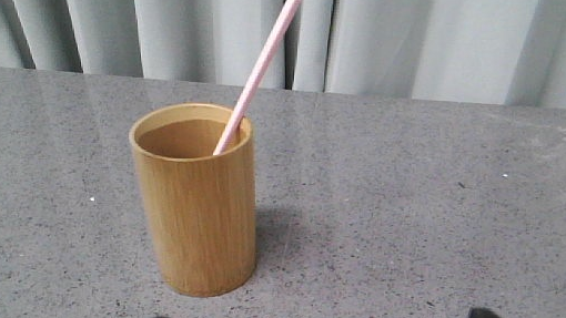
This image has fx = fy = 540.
Query: I'd like to know the width of the tan bamboo cylinder holder at x=196, y=202. Reply in plain English.
Result: roughly 77 millimetres
Query: Roughly how long would you say the tan bamboo cylinder holder at x=196, y=202 is? Reply in plain English.
Result: About 146 millimetres, I think.
Query: Give the 3D distance separating the tan bamboo cylinder holder at x=196, y=202 and the pale pink chopstick at x=258, y=72. Reply in plain English.
Result: It's about 101 millimetres.
